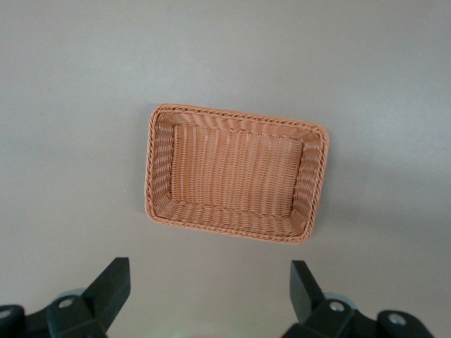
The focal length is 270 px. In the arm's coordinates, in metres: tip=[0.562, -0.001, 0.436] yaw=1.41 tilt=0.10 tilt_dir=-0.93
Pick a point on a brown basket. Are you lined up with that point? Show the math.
Brown basket: pixel (232, 172)
Spot straight below the gripper: (237, 168)
Offset right in the picture ≈ -0.011 m
Offset up in the picture ≈ -0.010 m
Picture right, in the arm's axes = (cos(yaw), sin(yaw)) = (cos(1.41), sin(1.41)) = (0.160, 0.987)
Picture up, in the arm's axes = (-sin(yaw), cos(yaw)) = (-0.987, 0.160)
Move = offset right * picture right + offset up * picture up = -0.011 * (0.160, 0.987) + (-0.010) * (-0.987, 0.160) = (0.008, -0.012) m
Goal = tip + move = (0.562, -0.001) + (0.008, -0.012) = (0.570, -0.013) m
Distance to move = sqrt(0.008^2 + (-0.012)^2) = 0.014 m
Lined up (within 0.02 m)? 0.014 < 0.02, so yes
